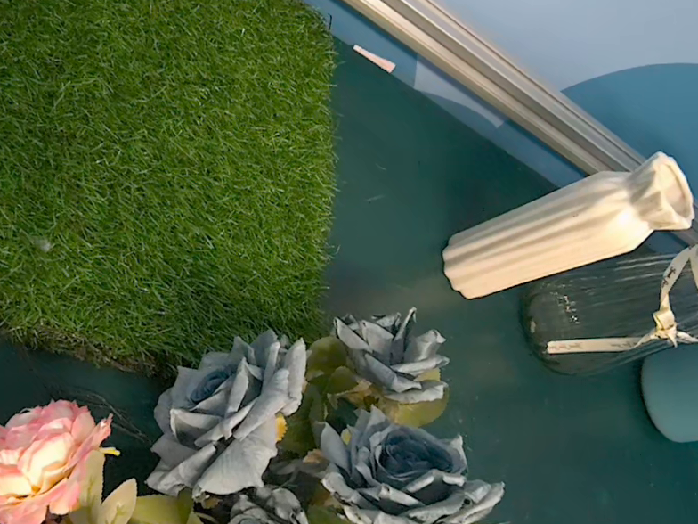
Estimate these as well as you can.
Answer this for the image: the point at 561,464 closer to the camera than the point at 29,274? no
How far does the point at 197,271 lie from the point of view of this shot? approximately 0.376 m
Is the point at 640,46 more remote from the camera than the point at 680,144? no
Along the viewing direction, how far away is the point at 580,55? approximately 0.598 m
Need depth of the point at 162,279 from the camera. approximately 0.357 m
